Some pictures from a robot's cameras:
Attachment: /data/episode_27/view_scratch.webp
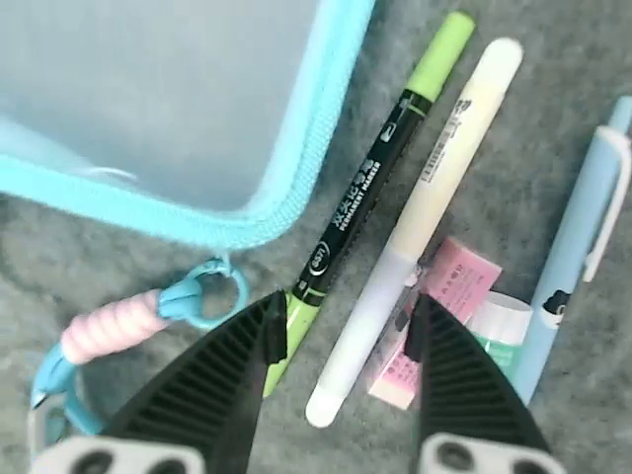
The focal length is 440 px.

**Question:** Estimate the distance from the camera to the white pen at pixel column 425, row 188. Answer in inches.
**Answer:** ~5.7 in.

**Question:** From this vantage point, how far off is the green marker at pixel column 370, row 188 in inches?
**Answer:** ~5.6 in.

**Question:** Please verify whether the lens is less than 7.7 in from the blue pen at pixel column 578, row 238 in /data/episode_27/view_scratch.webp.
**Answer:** Yes.

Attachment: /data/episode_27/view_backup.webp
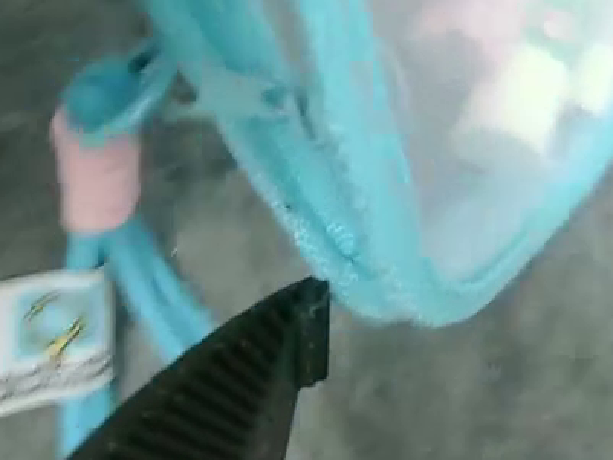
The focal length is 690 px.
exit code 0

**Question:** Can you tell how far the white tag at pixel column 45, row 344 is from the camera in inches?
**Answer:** ~6.8 in.

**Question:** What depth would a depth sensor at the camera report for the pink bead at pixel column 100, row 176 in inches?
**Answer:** ~6.5 in.

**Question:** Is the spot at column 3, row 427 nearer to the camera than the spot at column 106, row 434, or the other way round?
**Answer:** The spot at column 106, row 434.

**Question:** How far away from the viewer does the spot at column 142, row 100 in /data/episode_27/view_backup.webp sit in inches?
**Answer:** ~6.5 in.

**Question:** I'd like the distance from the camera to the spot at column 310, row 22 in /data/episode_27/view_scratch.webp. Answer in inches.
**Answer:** ~5.5 in.

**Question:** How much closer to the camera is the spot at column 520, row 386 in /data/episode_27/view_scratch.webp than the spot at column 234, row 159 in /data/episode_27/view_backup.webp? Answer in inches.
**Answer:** 1.1 in.

